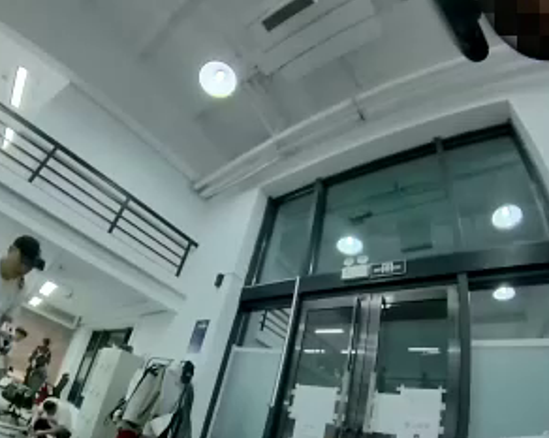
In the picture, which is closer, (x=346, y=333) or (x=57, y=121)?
(x=346, y=333)

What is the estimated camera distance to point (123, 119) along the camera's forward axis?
4685 millimetres

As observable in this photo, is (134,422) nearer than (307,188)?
Yes

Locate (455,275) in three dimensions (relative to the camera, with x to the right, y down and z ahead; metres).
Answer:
(1.637, 0.408, 2.361)

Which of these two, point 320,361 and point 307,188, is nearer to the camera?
point 320,361

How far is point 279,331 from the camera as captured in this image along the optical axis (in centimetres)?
322.7

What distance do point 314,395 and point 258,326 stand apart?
1.345 m

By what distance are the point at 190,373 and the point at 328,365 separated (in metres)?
1.578

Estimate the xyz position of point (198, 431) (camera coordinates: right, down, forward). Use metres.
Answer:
(-0.871, 2.430, 2.584)

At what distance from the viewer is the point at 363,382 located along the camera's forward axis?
217.5 centimetres

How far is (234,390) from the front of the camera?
2946 millimetres

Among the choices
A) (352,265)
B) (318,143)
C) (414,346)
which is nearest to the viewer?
(414,346)

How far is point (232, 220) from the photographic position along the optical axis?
15.764 feet

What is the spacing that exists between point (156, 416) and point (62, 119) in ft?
14.771

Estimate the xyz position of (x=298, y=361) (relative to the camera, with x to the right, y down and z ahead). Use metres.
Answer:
(0.277, 1.466, 2.709)

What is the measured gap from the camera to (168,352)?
11.696 feet

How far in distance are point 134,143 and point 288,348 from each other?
168.07 inches

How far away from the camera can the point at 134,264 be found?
375.8 centimetres

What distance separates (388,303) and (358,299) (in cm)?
31.8

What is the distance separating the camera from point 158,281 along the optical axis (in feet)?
13.109

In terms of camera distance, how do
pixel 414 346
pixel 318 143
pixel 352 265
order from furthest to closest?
pixel 318 143
pixel 352 265
pixel 414 346

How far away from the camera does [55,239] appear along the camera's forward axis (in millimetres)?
3051

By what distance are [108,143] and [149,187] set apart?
98.8 cm
